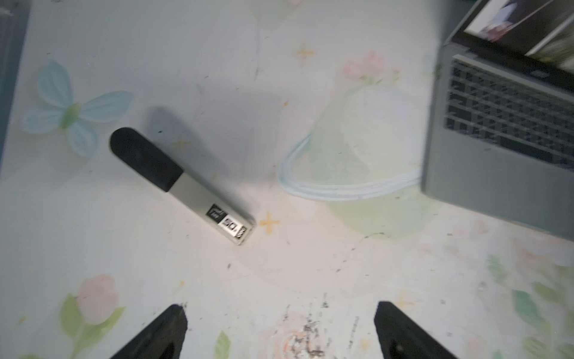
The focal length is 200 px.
Is the gripper currently to the right of the silver-grey laptop, so that it must move left?
A: Yes B: No
=> B: No
What distance along the pointing axis separates the jaws from the silver-grey laptop?
A: 39.5 centimeters B: 13.6 centimeters C: 27.7 centimeters D: 19.4 centimeters
=> D: 19.4 centimeters
